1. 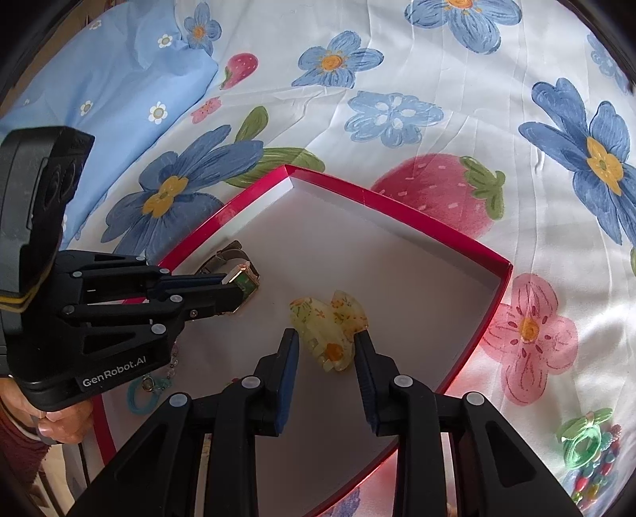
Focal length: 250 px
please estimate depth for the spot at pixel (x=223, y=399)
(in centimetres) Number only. 6.8
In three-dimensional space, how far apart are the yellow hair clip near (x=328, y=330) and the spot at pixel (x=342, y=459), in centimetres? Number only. 6.9
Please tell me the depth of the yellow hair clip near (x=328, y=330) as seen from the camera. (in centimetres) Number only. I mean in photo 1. 11.9
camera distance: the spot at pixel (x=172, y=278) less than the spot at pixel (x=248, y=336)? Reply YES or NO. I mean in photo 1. YES
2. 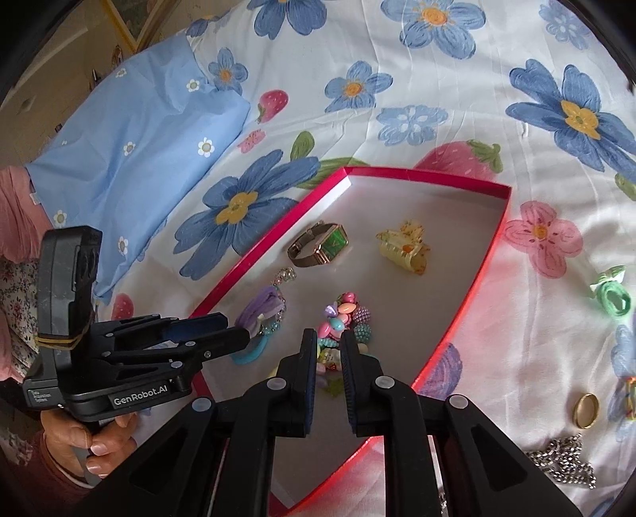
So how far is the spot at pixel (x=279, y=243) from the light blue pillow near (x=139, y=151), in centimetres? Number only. 61.0
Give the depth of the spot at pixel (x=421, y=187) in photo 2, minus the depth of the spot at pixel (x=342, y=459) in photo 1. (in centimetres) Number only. 13.3
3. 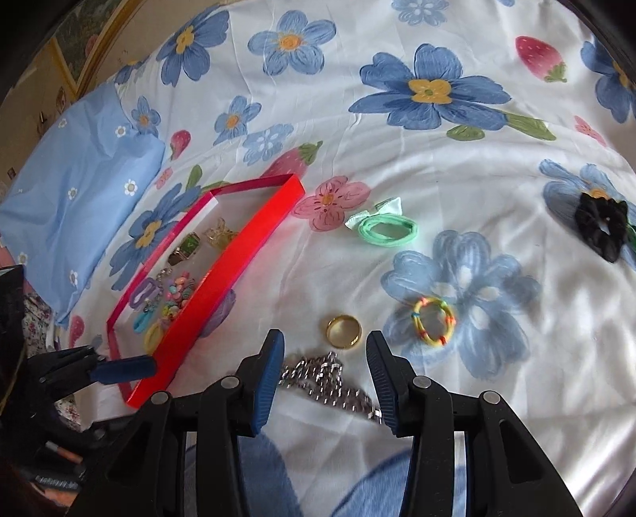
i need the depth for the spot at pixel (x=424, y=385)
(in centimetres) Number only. 7.4
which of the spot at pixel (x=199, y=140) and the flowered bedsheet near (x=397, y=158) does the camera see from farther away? spot at pixel (x=199, y=140)
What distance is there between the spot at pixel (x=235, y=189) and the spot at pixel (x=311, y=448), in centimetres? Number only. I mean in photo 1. 23.8
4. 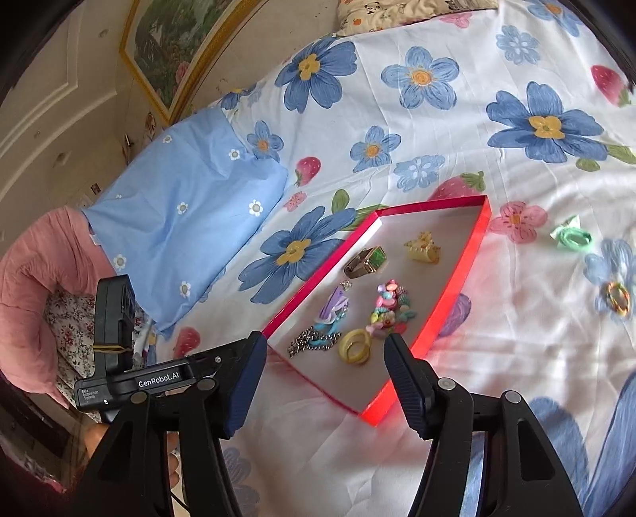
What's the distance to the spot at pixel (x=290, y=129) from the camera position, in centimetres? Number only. 65.6
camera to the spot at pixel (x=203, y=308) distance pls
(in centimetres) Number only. 54.8
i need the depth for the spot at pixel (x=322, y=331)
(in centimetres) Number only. 28.7
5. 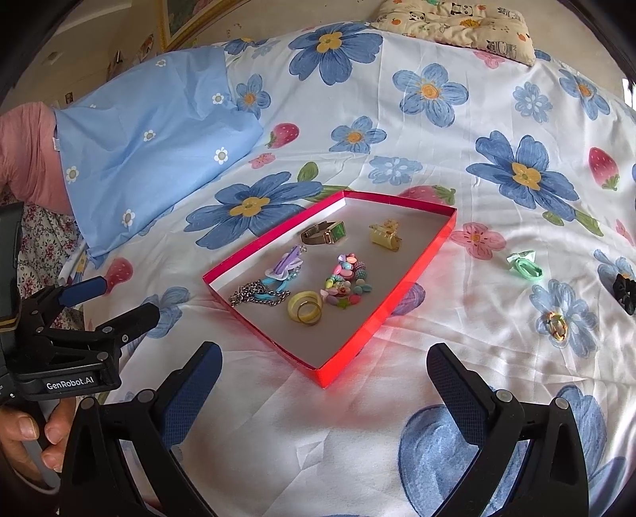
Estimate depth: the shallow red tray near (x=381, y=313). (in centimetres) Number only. 19.6
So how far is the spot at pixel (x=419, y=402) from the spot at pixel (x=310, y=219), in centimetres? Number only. 31.6
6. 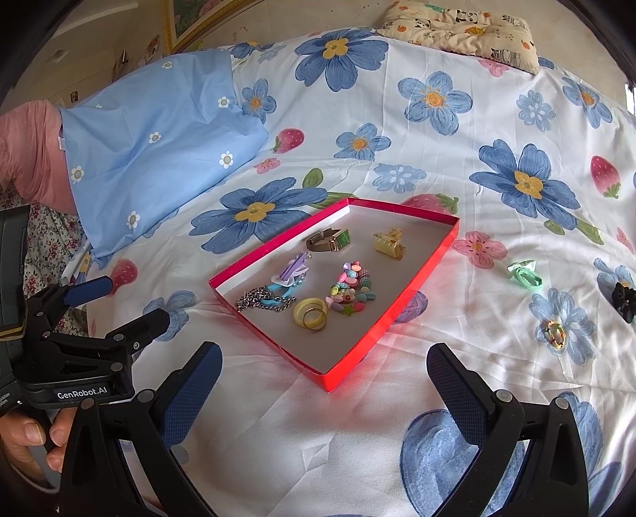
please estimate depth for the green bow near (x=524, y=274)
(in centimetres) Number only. 21.9
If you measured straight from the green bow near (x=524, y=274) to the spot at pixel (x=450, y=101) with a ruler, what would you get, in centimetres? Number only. 45.5
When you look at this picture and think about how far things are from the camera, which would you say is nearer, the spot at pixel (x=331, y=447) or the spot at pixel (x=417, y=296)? spot at pixel (x=331, y=447)
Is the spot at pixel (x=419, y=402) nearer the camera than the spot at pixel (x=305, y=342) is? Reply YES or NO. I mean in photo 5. YES
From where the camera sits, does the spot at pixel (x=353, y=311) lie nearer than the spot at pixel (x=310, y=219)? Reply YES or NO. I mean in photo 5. YES
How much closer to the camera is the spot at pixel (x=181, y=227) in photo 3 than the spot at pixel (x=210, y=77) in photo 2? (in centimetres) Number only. 17.5
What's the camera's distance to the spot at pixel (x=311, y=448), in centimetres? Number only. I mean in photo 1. 10.4
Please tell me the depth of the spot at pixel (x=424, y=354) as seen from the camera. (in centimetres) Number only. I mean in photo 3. 12.5
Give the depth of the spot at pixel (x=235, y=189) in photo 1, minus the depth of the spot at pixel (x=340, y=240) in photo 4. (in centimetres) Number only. -19.7
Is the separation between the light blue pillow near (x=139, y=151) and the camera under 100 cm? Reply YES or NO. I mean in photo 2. YES
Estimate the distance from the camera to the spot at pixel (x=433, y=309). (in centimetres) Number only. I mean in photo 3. 13.8
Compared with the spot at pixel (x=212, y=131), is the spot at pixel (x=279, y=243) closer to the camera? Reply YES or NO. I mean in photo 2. YES
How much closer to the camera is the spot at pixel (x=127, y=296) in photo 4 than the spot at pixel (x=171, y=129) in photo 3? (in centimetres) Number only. 39.2
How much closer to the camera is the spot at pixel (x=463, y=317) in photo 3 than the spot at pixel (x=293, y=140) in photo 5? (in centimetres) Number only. 50.7
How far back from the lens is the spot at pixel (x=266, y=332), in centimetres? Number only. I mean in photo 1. 15.0
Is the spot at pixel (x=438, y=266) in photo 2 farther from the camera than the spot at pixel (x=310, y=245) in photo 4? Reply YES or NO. NO
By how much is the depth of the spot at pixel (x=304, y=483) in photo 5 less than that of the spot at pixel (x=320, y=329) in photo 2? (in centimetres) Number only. 5.6
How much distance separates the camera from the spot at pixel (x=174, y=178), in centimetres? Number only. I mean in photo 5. 53.0
